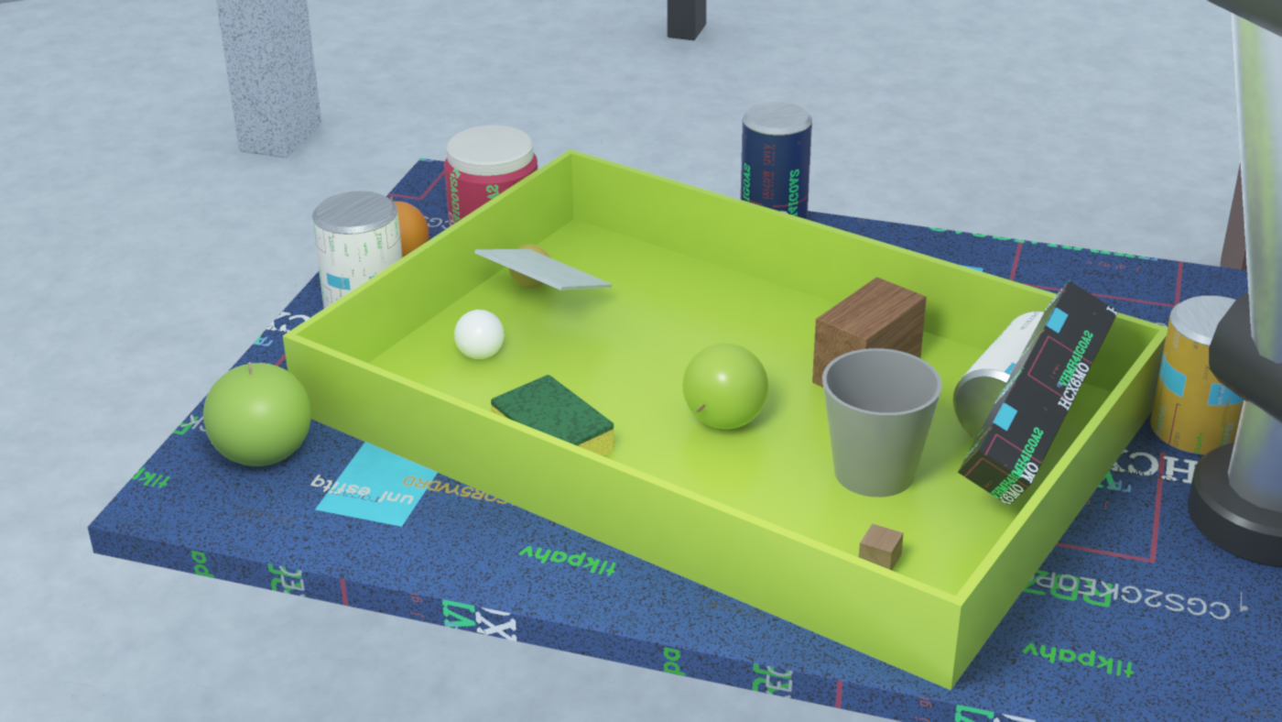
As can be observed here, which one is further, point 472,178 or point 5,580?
point 5,580

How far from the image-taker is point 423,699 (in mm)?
2364

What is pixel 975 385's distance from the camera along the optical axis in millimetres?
1364

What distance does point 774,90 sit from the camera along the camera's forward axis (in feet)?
13.095

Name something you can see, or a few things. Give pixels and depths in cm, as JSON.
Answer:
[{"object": "can", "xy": [354, 240], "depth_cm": 148.8}, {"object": "sponge", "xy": [557, 414], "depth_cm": 138.5}]

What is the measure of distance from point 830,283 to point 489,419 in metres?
0.405

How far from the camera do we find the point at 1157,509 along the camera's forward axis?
1.327 metres

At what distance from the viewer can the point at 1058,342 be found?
1322mm

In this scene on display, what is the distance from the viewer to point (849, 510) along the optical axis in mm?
1325

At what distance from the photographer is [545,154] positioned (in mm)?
3730

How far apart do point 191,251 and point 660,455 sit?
221.9 centimetres

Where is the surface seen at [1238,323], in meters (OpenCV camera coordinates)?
(0.427, -0.026, 1.236)

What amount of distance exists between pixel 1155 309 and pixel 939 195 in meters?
2.015

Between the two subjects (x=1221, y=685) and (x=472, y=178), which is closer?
(x=1221, y=685)

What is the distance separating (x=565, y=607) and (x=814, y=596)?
180 millimetres

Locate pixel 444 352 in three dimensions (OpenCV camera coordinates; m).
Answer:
(-0.172, -0.008, 1.515)

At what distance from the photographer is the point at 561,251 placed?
1.660m

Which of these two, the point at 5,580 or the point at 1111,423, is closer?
the point at 1111,423
